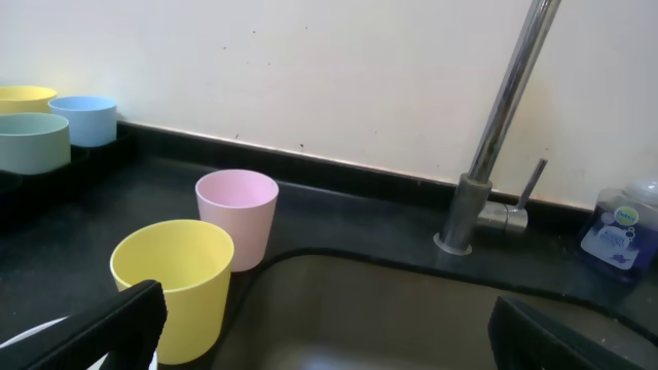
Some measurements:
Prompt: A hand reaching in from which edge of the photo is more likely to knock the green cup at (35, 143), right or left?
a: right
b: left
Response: b

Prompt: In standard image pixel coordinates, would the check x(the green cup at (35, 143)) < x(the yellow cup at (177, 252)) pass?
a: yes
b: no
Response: a

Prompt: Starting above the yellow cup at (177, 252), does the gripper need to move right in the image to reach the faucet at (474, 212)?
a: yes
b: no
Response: a

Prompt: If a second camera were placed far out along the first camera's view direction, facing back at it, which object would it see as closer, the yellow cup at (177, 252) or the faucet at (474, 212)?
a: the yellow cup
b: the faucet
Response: b

